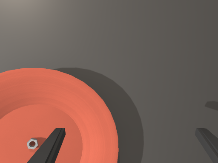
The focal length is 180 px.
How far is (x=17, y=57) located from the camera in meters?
0.195

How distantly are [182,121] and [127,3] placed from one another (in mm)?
179

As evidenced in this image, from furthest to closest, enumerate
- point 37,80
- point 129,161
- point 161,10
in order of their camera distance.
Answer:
1. point 161,10
2. point 129,161
3. point 37,80

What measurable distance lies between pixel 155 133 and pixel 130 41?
0.128 m

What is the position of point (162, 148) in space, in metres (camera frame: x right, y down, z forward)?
(0.072, 0.090, 0.245)

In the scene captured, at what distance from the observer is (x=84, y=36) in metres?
0.218

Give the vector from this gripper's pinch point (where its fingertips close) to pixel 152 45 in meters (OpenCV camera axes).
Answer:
(0.045, -0.082, 0.128)

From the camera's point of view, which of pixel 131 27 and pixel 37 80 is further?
pixel 131 27

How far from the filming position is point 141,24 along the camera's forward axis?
0.243 m

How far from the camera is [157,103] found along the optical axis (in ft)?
0.806

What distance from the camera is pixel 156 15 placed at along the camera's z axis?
0.251 metres

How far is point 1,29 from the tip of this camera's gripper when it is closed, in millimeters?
170

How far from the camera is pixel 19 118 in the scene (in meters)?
0.189

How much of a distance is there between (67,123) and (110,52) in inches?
3.96

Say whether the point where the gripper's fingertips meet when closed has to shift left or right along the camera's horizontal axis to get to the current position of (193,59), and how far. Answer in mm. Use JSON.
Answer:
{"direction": "right", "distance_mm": 110}

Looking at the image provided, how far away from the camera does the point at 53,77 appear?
0.618 feet

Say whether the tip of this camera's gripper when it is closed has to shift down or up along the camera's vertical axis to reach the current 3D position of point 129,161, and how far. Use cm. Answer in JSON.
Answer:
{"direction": "down", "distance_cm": 6.9}

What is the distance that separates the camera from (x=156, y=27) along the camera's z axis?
251 mm

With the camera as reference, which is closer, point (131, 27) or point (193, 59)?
point (131, 27)

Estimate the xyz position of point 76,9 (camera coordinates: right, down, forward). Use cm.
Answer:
(-3.9, -8.7, 21.7)

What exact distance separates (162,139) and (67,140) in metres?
0.127

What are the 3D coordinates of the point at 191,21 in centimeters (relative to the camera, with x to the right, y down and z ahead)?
(12.3, -9.0, 27.0)

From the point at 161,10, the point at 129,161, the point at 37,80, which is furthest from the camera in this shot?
the point at 161,10

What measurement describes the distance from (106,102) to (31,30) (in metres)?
0.119

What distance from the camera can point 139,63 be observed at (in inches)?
9.44

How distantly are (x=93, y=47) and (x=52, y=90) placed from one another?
0.233ft

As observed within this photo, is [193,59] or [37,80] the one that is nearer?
[37,80]
